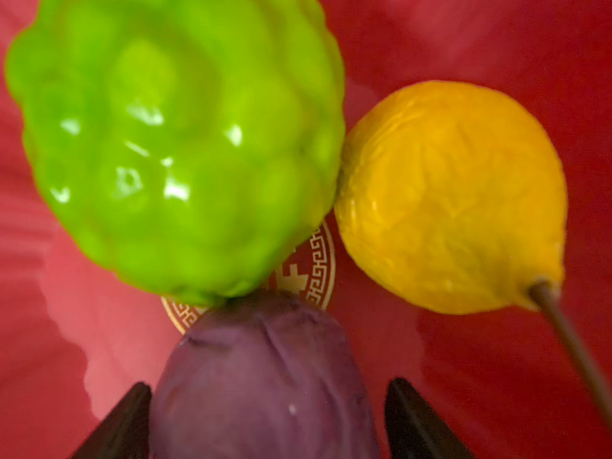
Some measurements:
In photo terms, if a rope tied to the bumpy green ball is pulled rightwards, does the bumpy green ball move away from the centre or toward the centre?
toward the centre

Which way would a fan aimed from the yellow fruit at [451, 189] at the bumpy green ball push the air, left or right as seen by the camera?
left

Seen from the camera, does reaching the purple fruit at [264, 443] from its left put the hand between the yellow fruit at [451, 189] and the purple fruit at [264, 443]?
no

